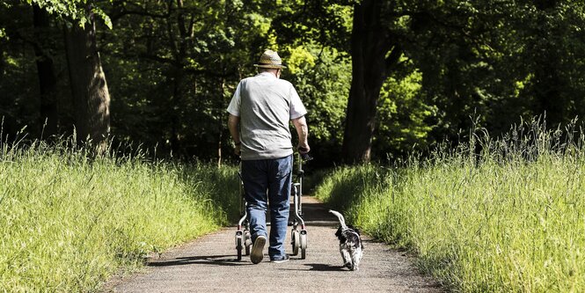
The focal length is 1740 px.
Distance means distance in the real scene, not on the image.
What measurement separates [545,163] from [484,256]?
15.2ft

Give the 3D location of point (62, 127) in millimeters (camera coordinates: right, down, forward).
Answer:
(-9208, -773, 69375)

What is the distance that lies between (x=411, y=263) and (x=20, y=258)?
6.20 metres

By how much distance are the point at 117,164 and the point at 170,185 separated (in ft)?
2.84

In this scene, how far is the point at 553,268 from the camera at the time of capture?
1120cm

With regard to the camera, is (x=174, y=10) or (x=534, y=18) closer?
(x=534, y=18)

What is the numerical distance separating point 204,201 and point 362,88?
3213 centimetres

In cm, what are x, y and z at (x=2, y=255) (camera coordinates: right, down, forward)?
(-217, 81, 1295)

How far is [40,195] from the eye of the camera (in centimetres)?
1684

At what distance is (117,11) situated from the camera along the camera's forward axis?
54.3 meters

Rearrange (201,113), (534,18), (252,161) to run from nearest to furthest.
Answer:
(252,161) < (534,18) < (201,113)

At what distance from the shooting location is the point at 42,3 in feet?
98.0

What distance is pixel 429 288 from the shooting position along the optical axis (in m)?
15.1

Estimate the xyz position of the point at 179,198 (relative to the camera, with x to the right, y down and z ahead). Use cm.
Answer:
(-171, 78, 2623)

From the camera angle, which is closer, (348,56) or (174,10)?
(174,10)

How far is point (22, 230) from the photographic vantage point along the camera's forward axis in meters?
14.6

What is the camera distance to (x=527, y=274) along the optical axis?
11.9 m

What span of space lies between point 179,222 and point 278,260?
258 inches

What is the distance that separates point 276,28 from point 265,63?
4584cm

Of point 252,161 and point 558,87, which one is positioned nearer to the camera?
point 252,161

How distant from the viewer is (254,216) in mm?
17937

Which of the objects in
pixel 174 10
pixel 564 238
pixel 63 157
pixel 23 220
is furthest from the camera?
pixel 174 10

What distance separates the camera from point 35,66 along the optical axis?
7194cm
